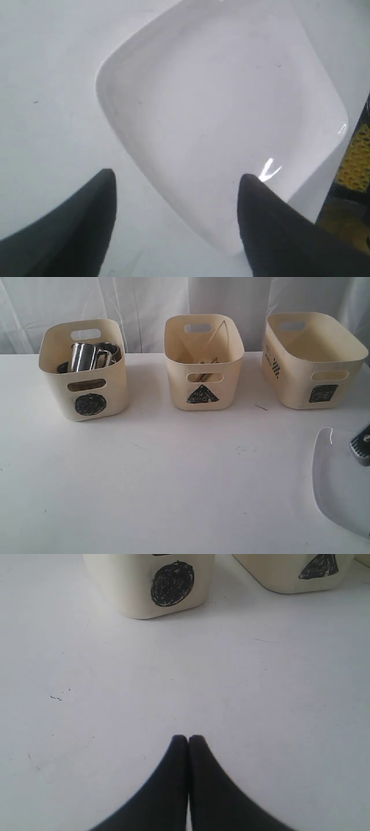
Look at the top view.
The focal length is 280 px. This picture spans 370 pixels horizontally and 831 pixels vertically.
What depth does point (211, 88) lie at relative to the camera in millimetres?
289

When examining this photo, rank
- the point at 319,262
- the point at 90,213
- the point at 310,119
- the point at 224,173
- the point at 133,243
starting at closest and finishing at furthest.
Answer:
the point at 319,262, the point at 90,213, the point at 133,243, the point at 224,173, the point at 310,119

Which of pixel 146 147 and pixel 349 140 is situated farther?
pixel 349 140

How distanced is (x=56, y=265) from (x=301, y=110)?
1.056ft

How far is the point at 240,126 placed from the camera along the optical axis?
30.2 cm

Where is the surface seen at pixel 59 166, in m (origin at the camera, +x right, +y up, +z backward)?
(-0.101, -0.031, -0.233)

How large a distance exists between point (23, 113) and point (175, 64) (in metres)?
0.136

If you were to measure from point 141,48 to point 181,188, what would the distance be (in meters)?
0.137

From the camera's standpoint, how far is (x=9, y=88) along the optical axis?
220 mm

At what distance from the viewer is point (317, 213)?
1.134 ft

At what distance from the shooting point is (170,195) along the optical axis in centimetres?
27.0

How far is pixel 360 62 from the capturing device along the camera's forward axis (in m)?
0.376

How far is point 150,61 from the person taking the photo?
0.865ft

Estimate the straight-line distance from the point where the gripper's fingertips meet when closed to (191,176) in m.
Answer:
0.160

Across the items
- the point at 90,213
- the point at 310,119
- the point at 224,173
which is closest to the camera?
the point at 90,213

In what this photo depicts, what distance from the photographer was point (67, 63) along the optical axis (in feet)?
0.776

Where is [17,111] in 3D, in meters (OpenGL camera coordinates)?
(-0.128, 0.012, -0.222)

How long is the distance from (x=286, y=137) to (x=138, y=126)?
0.562 ft

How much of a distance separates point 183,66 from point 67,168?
0.139 meters

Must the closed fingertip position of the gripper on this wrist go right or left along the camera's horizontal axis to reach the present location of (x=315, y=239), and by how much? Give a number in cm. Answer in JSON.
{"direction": "right", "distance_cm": 3.5}

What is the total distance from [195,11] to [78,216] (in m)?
0.247

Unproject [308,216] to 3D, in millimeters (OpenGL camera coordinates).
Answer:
(146, -106, -339)

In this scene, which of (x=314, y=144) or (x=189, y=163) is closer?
(x=189, y=163)

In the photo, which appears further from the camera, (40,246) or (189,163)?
(189,163)

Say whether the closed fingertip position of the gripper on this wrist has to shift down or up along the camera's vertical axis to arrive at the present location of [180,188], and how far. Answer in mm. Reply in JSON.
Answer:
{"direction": "down", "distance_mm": 28}

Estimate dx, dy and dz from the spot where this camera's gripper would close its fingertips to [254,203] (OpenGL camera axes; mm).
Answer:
(25, 5, 20)

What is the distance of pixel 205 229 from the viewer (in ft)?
0.937
